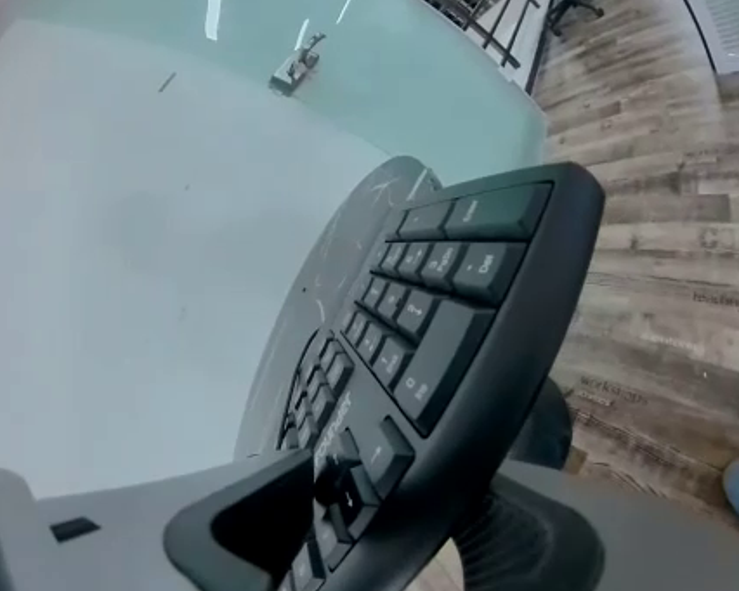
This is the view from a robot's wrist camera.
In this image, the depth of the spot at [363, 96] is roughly 71.1 cm.
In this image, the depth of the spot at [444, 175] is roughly 82.7 cm.
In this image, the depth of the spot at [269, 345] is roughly 69.4 cm.
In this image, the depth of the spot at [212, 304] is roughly 74.1 cm.
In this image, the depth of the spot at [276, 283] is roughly 80.0 cm.
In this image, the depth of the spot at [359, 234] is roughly 31.5 cm.
